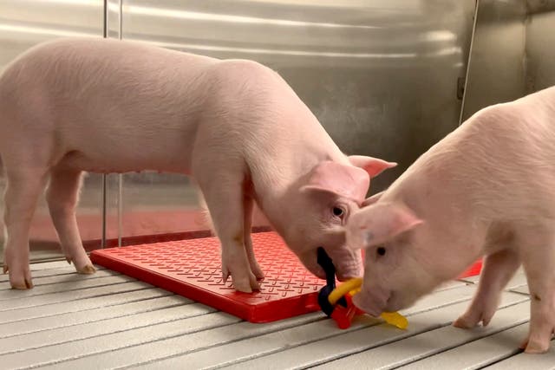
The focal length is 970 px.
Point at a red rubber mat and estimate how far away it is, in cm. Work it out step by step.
Position in the image: (205, 276)
Opposite edges: (91, 253), (473, 274)
Span in the image = √((473 − 91)² + (274 − 253)²) = 383 px
Actual span ≈ 68.6 cm
Distance from the camera = focal length × actual span ÷ span in the image = 970 × 68.6 ÷ 383 = 173.7 cm
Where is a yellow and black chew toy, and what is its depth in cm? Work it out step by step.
Position in the image: (344, 296)
Opposite edges: (317, 260), (404, 328)
Span in the image = √((404 − 317)² + (328 − 260)²) = 110 px
Actual span ≈ 17.3 cm
Distance from the camera = focal length × actual span ÷ span in the image = 970 × 17.3 ÷ 110 = 152.6 cm
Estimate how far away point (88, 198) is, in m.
2.119
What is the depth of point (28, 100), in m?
1.650
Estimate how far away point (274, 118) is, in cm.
158.9
